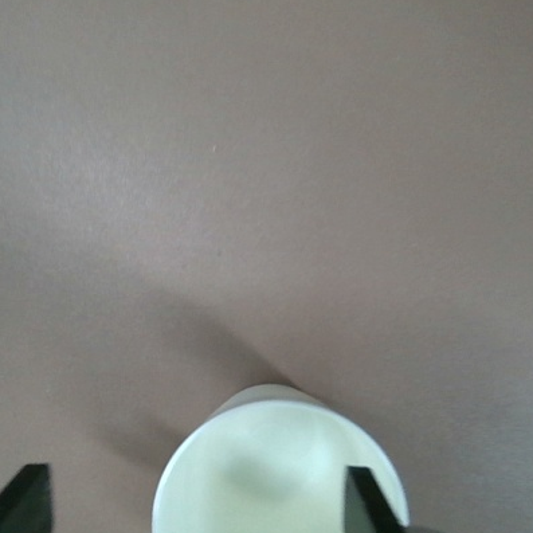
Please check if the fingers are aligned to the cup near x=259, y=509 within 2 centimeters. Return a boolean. false
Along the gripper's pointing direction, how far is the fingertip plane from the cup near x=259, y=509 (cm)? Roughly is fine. 6 centimeters
